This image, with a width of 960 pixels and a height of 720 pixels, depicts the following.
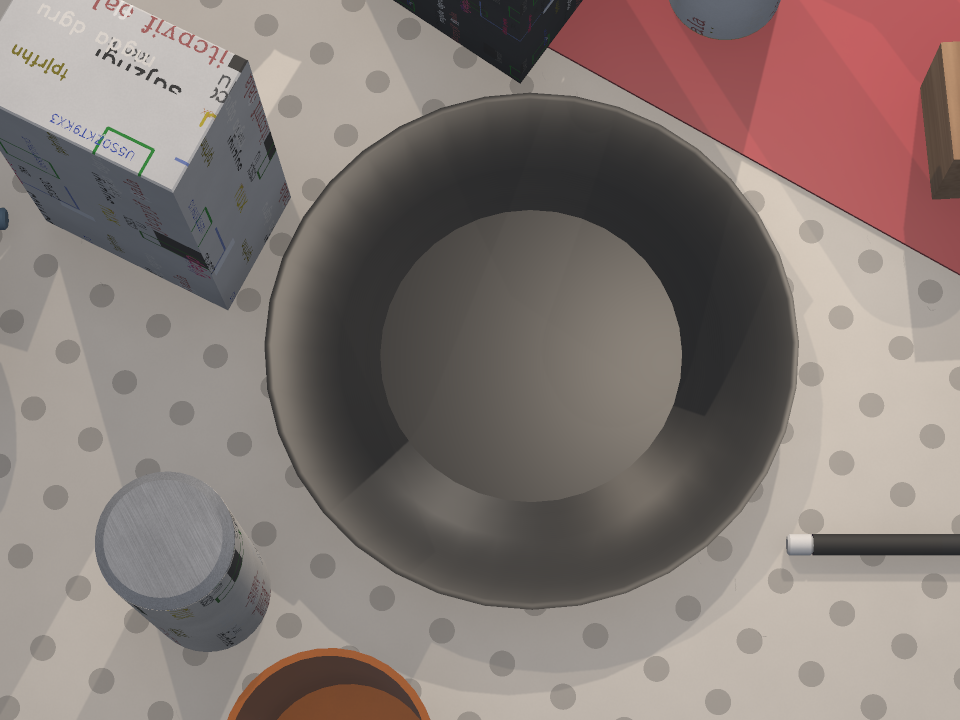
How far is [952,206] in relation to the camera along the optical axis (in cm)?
101.6

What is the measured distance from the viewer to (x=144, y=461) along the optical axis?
996mm

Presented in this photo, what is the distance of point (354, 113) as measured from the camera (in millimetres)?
1035

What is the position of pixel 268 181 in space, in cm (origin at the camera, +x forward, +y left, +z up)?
(97.5, 9.1, 7.7)

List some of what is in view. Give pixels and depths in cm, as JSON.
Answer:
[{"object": "box", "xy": [140, 140], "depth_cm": 85.8}]

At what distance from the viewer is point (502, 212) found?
3.337 feet

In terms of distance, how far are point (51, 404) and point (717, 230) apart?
0.305m

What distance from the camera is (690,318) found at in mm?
1001

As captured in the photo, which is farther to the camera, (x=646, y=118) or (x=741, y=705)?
(x=646, y=118)

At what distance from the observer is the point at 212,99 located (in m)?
0.861

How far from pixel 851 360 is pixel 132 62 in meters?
0.346

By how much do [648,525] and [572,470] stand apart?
0.140ft

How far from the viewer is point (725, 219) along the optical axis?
3.281 feet

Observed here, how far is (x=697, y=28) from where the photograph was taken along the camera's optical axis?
102.9cm

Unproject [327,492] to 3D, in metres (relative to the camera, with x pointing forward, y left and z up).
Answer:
(0.971, 0.065, -0.057)

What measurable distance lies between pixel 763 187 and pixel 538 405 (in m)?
0.144
